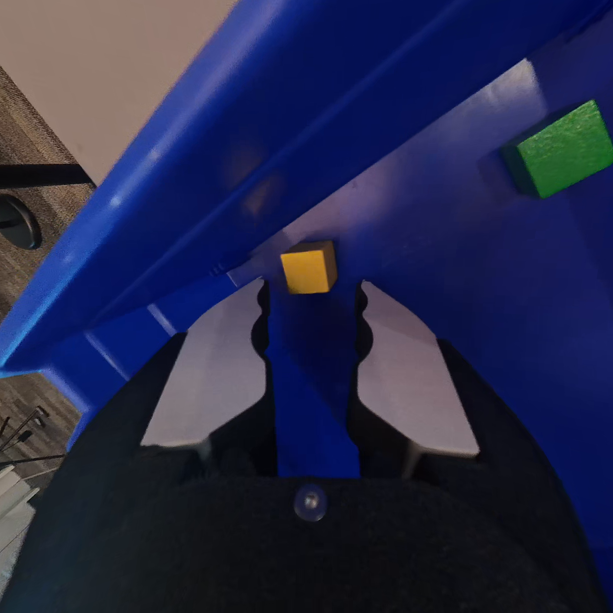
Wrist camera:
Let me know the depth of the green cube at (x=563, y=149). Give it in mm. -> Approximately 84 mm.
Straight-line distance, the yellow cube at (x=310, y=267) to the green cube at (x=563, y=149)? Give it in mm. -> Approximately 92 mm.
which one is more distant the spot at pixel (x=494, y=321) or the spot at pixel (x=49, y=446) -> The spot at pixel (x=49, y=446).
